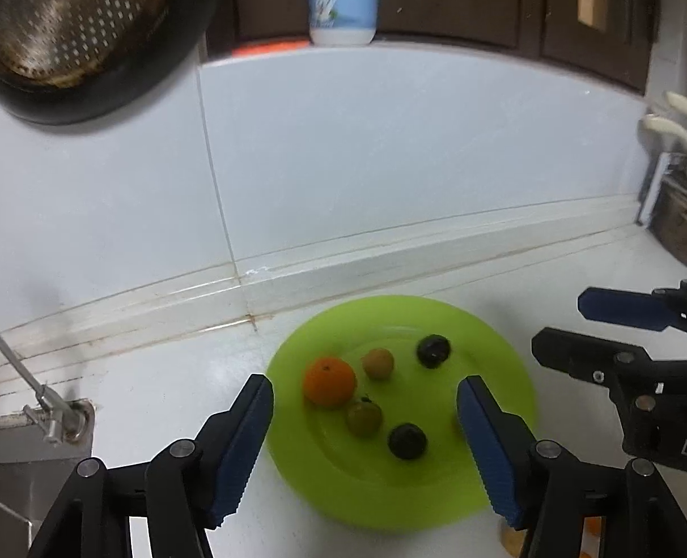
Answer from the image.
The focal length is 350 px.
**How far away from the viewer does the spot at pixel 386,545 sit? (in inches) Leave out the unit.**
7.0

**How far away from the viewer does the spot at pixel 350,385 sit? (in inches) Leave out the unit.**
10.0

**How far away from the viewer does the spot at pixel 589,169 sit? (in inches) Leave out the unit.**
16.0

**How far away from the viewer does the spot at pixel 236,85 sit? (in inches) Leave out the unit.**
9.1

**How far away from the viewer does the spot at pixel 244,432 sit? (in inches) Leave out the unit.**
3.5

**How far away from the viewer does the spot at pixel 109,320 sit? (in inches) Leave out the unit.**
11.7

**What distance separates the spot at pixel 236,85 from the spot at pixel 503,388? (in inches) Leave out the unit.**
12.8

